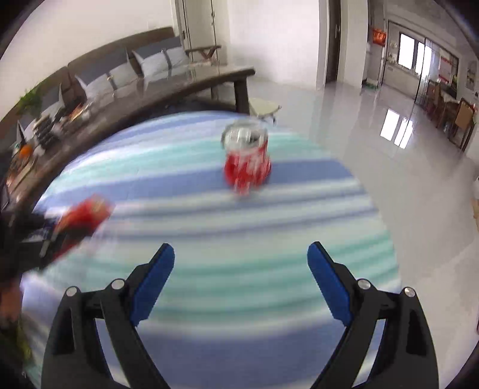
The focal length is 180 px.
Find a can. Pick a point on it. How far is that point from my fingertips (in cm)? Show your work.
Where the fingertips would meet: pixel (240, 249), depth ≈ 12.9 cm
Can: pixel (247, 159), depth ≈ 19.2 cm
Ahead = object depth - fingertip depth = 19.2 - 12.9 = 6.3 cm
Right of the fingertips ≈ 0.8 cm
Down from the fingertips ≈ -7.8 cm
Straight-line distance = sqrt(ahead^2 + right^2 + down^2) = sqrt(6.3^2 + 0.8^2 + (-7.8)^2) = 10.1 cm
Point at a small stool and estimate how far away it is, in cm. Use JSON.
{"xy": [265, 108], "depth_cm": 94.4}
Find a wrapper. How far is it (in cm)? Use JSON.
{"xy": [85, 217], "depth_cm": 14.4}
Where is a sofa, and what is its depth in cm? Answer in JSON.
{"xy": [126, 66], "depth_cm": 122.6}
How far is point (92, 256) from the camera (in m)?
0.161
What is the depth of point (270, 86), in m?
2.072
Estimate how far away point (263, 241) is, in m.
0.171
